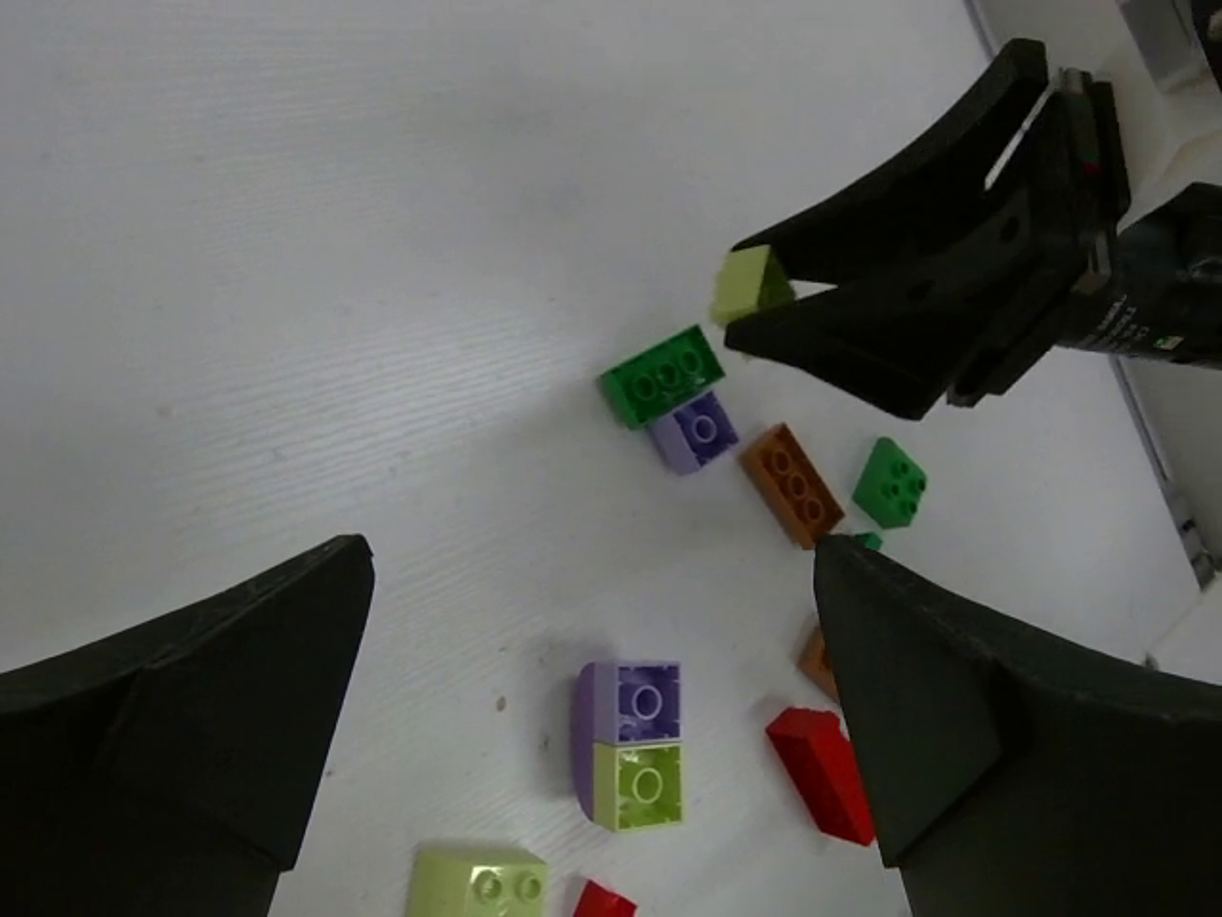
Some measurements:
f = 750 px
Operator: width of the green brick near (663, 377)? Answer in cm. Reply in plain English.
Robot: A gripper closing on the green brick near (663, 377) needs an opening of about 3.2 cm.
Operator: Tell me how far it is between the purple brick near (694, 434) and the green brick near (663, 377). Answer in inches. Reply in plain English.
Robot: The direct distance between the purple brick near (694, 434) and the green brick near (663, 377) works out to 1.4 in.
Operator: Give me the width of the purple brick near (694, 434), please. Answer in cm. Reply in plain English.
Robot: The breadth of the purple brick near (694, 434) is about 3.7 cm.
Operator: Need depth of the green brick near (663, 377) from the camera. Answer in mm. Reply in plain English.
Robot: In camera coordinates, the green brick near (663, 377) has a depth of 376 mm.
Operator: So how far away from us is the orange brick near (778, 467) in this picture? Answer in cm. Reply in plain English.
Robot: The orange brick near (778, 467) lies at roughly 40.5 cm from the camera.
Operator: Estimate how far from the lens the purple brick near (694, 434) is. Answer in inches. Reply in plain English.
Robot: Measured from the camera, the purple brick near (694, 434) is 14.2 in away.
